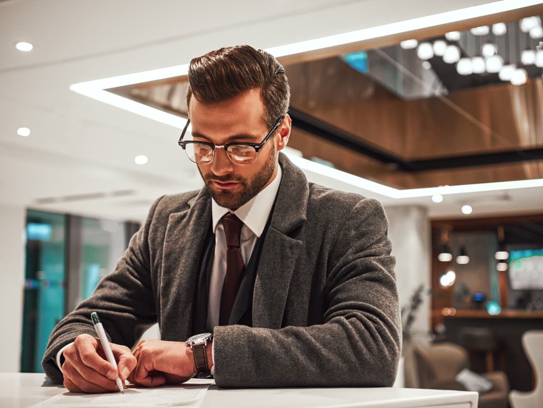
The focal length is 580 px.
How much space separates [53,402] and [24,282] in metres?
10.1

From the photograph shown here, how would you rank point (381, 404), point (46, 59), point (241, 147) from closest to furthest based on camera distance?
point (381, 404) < point (241, 147) < point (46, 59)

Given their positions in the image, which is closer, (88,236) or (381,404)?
(381,404)

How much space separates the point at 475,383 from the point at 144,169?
4.82 meters

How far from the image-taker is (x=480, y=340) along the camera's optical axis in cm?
863

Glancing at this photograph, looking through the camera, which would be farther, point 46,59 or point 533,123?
point 533,123

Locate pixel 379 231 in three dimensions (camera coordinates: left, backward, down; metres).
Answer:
(-0.22, -1.15, 0.06)

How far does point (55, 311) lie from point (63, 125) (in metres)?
6.21

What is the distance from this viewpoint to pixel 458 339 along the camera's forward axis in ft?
31.9

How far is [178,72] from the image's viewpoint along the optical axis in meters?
4.11

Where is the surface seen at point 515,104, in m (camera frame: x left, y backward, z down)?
(-2.55, -5.97, -1.04)

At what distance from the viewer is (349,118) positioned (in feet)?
20.8

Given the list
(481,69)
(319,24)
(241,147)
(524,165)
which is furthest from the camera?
(524,165)

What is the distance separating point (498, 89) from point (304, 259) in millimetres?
5408

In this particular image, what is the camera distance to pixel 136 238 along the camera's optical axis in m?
1.44

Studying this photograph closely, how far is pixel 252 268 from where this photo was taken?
1.18 meters

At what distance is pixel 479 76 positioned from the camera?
5.72 meters

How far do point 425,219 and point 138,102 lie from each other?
23.7ft

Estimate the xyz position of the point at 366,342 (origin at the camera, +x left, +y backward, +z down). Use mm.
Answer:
(-159, -959, 230)

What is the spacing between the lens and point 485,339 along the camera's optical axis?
8.59 metres

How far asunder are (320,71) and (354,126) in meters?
1.41

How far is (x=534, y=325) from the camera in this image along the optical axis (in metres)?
8.93

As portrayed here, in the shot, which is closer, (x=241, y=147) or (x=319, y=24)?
(x=241, y=147)
